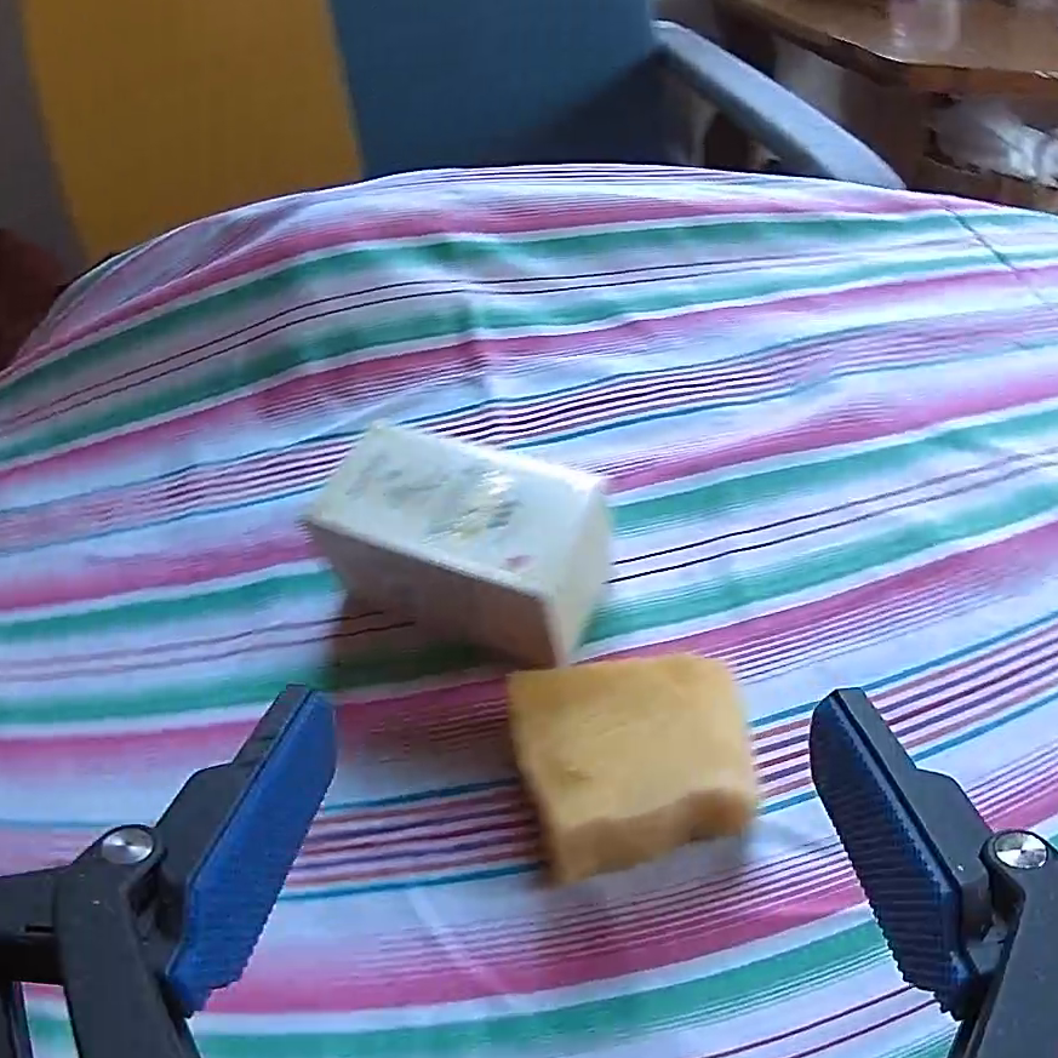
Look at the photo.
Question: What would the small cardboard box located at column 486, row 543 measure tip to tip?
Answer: roughly 10.4 centimeters

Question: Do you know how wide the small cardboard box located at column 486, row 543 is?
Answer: roughly 6.8 centimeters

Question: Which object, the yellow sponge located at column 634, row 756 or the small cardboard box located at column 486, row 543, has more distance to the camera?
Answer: the small cardboard box

